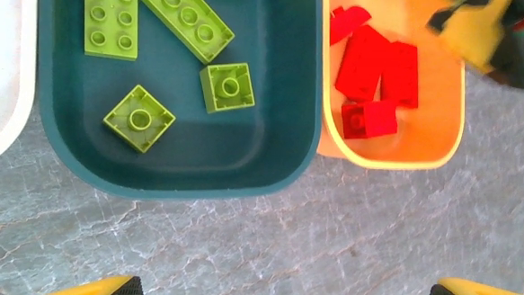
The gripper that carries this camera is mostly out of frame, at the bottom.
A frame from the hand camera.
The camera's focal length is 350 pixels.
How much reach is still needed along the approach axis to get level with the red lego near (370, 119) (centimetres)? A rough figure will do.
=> 23
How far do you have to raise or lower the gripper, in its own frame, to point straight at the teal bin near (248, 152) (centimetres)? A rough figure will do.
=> 5 down
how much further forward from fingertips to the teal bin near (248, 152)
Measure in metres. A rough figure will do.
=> 0.19
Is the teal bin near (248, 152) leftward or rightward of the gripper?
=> left
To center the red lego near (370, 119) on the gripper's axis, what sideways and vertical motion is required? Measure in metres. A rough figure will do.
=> 0.07 right and 0.03 down
